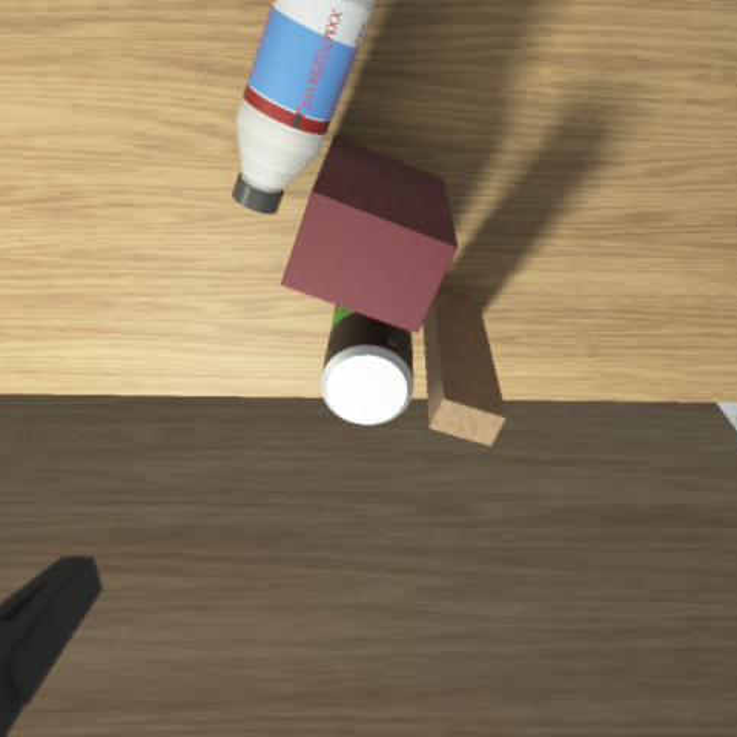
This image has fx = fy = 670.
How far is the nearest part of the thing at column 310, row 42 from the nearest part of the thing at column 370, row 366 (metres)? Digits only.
0.07
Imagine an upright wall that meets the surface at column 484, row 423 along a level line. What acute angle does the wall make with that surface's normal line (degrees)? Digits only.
0
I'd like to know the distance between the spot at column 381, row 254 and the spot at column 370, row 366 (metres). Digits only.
0.06
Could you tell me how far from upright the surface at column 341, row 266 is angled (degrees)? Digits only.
90
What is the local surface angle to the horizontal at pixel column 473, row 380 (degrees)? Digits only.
90
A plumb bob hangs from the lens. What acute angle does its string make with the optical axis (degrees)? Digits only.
31
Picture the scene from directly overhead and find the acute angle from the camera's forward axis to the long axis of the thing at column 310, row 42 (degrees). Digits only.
19
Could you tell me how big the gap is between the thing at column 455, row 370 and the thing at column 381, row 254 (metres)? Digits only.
0.03
